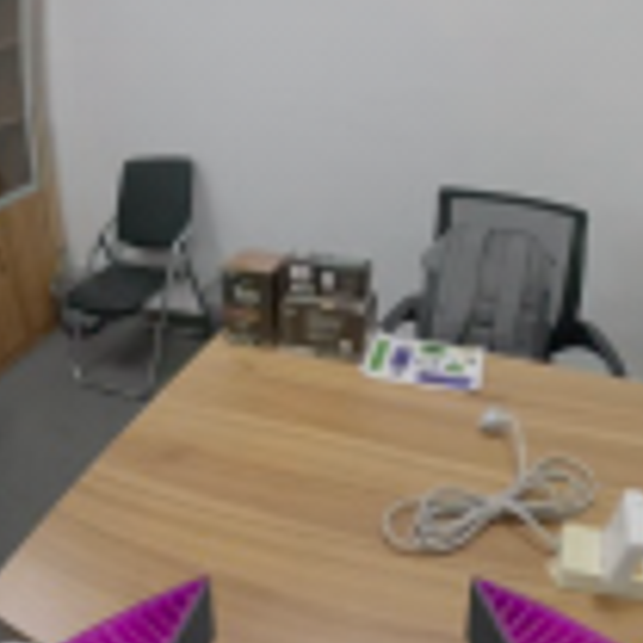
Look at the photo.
white charger position in the image ... [633, 516]
wooden table position in the image ... [336, 528]
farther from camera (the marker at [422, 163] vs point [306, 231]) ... No marker in view.
